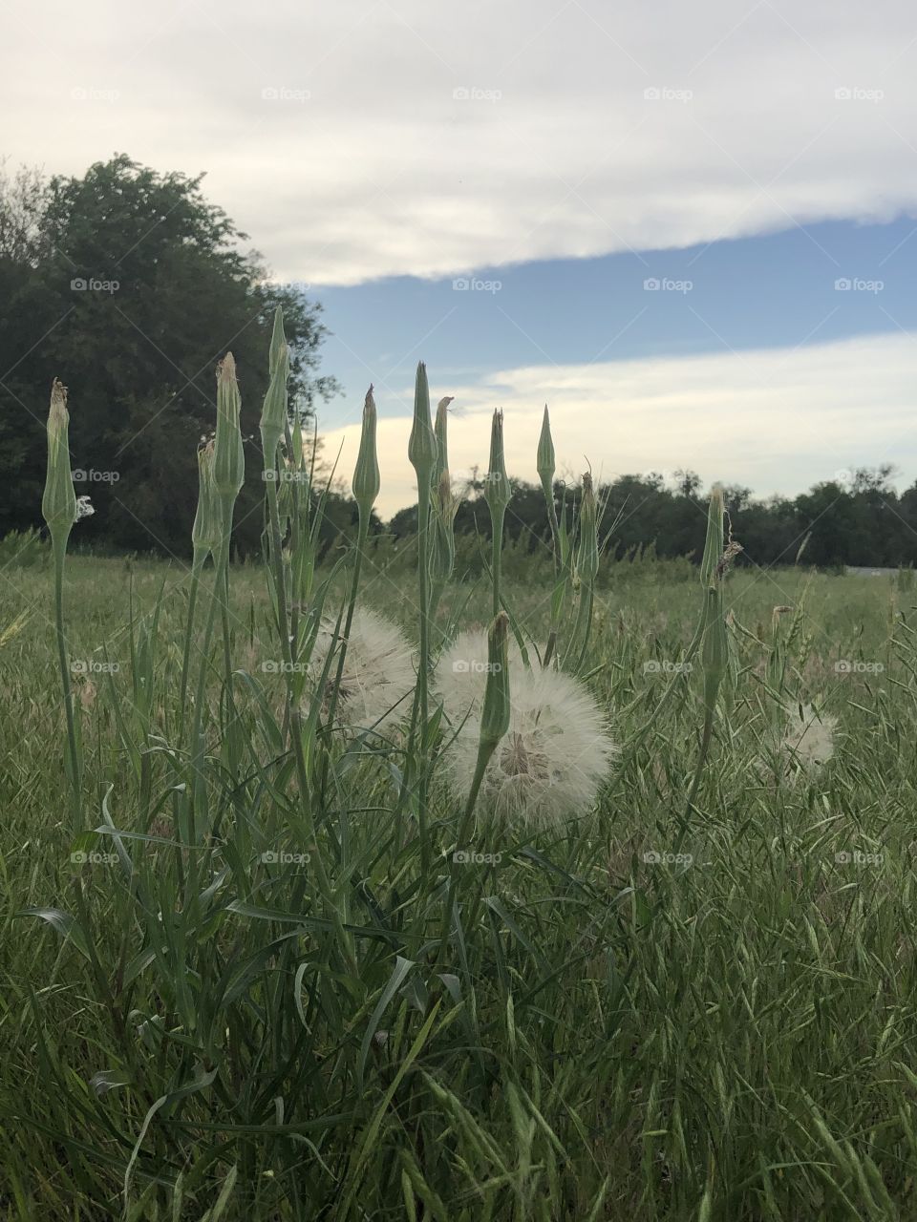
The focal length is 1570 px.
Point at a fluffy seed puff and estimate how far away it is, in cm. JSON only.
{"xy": [538, 753], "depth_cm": 67.7}
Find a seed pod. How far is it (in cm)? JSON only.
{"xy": [59, 470], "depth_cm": 63.5}
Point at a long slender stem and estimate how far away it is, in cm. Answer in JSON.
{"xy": [65, 679], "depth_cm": 64.9}
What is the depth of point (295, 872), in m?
0.639
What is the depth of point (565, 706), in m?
0.679
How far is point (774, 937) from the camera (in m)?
0.726
